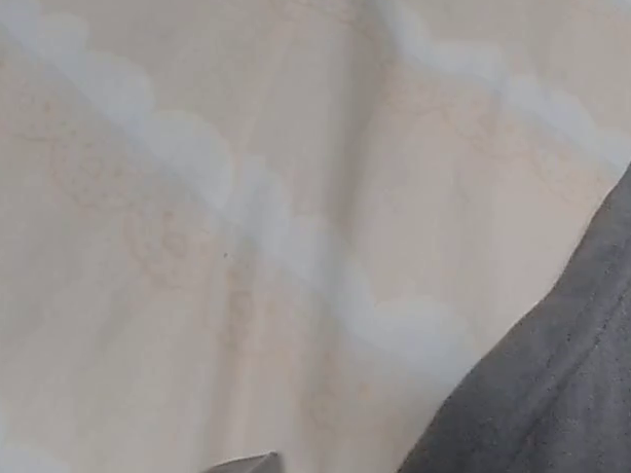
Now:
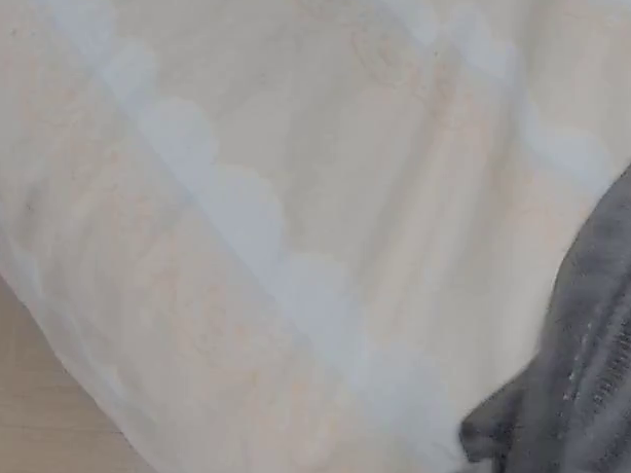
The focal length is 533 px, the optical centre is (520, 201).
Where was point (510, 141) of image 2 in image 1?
[332, 349]
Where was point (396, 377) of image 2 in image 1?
out of view
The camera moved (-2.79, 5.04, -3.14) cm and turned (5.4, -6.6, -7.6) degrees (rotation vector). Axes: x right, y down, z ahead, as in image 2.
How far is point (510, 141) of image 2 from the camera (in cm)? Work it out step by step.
Same point in image 1: (332, 349)
Lens distortion: too large to triangulate
Depth by eye ≈ 13.5 cm
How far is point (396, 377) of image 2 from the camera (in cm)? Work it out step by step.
Same point in image 1: out of view, so can't triangulate
Depth by eye ≈ 10.2 cm
